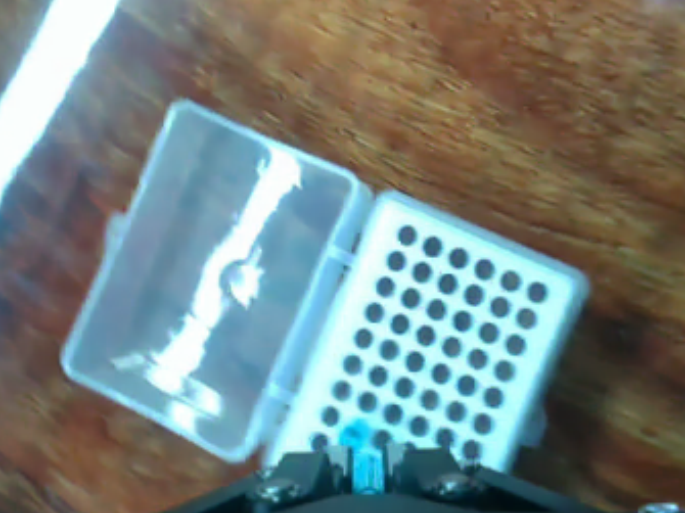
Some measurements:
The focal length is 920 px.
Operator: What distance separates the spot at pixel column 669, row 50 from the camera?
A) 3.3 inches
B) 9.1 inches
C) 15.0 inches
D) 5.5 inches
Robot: C
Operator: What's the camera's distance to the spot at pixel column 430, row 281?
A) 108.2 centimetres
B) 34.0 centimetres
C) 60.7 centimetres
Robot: B
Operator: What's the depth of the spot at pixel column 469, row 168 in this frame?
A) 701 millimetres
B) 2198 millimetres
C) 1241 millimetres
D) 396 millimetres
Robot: D
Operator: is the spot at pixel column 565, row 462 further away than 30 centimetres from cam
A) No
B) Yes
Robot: B
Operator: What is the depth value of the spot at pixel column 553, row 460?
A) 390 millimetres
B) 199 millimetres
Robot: A
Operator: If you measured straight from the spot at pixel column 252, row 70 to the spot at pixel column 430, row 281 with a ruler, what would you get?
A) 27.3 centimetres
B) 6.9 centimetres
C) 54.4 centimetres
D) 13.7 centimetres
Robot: D
